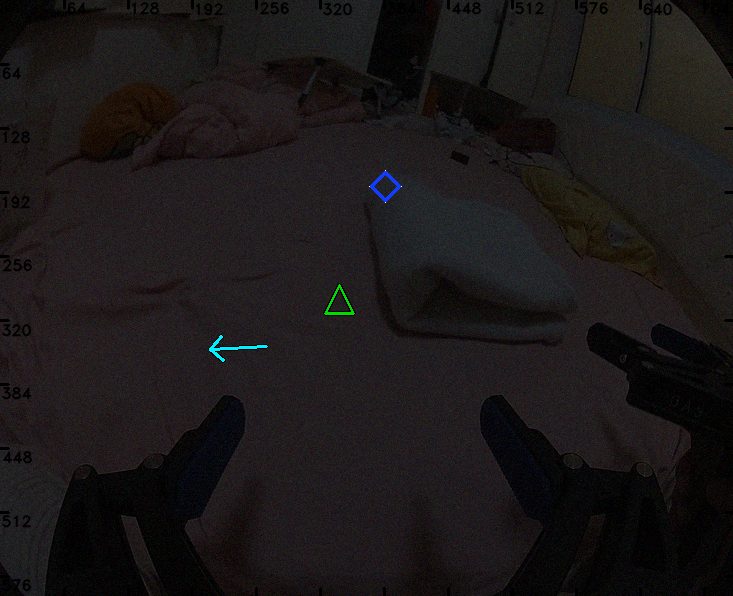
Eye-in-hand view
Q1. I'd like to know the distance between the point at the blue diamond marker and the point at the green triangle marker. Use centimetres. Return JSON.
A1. {"estimate_cm": 21.0}

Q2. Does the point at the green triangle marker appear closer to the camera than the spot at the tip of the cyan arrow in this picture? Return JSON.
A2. {"estimate": false}

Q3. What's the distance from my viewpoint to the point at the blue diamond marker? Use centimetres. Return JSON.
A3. {"estimate_cm": 40.8}

